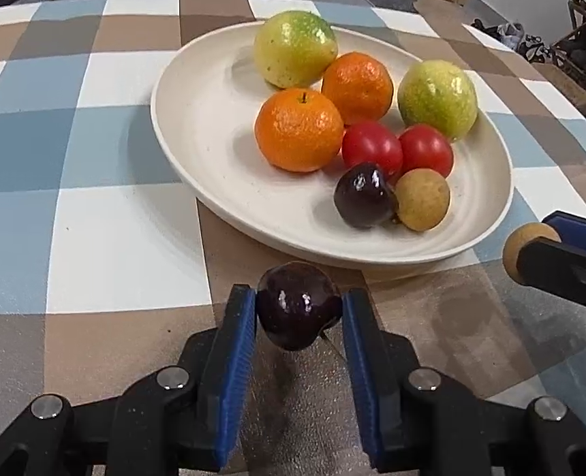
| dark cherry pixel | (x=362, y=195) |
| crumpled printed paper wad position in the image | Not in this picture |
